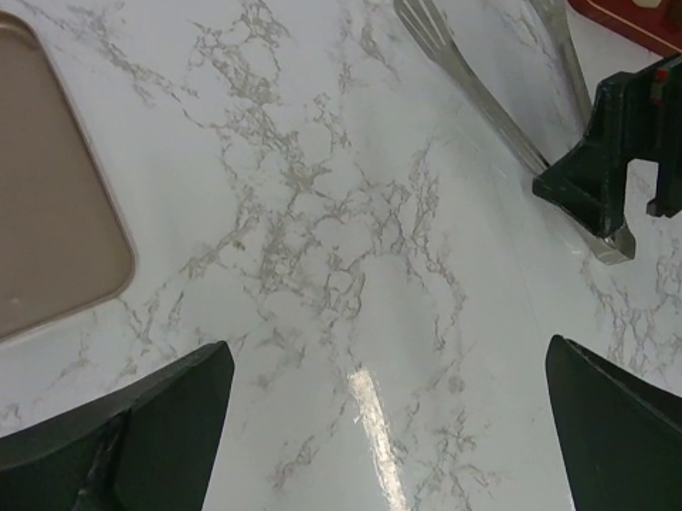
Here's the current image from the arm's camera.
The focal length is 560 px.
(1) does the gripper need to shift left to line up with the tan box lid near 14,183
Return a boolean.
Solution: True
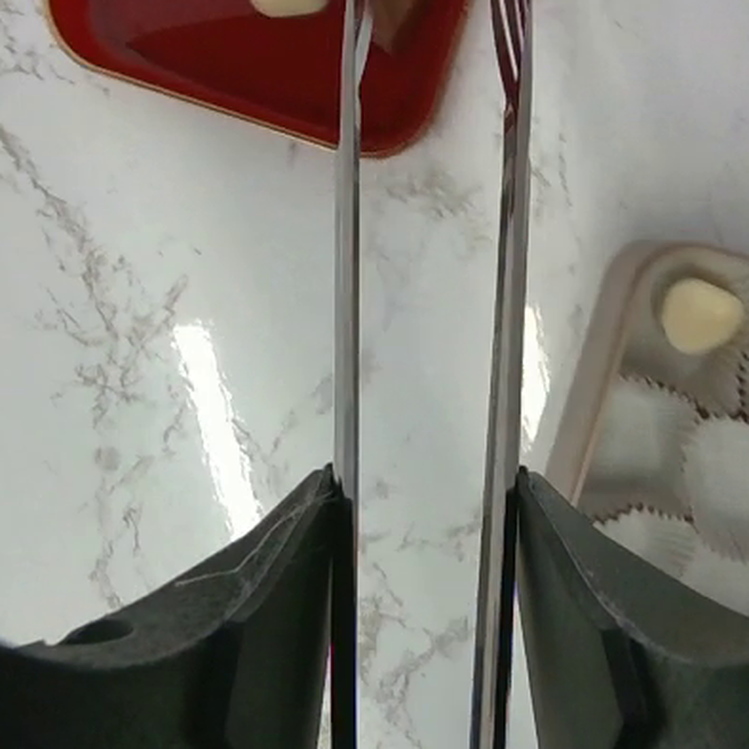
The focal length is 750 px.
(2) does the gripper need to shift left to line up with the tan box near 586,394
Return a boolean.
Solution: False
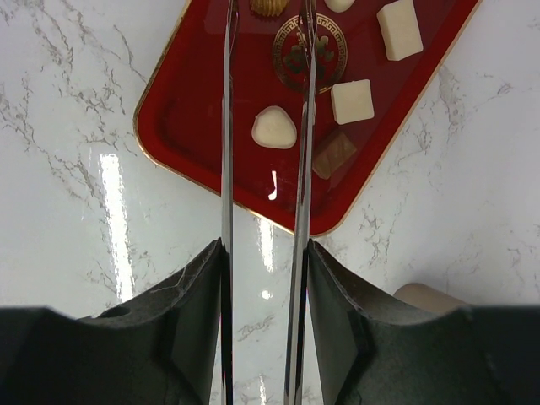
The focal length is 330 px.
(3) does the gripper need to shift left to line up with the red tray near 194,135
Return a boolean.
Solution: True
